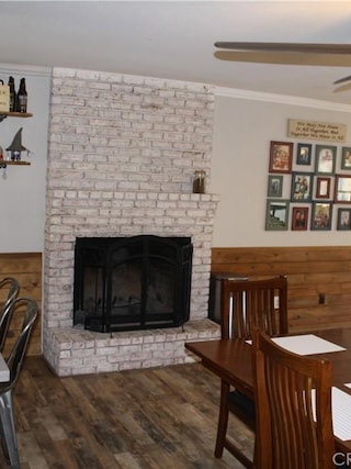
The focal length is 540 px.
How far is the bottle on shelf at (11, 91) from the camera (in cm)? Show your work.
Endpoints: (10, 75), (13, 112)
Real span ≈ 27.3 cm
Span in the image = √((13 - 10)² + (112 - 75)²) = 37 px
Depth = focal length × real span / span in the image = 540 × 27.3 / 37 = 398.4 cm
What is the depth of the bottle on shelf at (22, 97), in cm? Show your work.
Endpoints: (22, 77), (22, 113)
Real span ≈ 26.7 cm
Span in the image = 113 - 77 = 36 px
Depth = focal length × real span / span in the image = 540 × 26.7 / 36 = 400.5 cm
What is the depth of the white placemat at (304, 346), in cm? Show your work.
Endpoints: (271, 339), (346, 348)
Real span ≈ 36.1 cm
Span in the image = √((346 - 271)² + (348 - 339)²) = 76 px
Depth = focal length × real span / span in the image = 540 × 36.1 / 76 = 256.5 cm
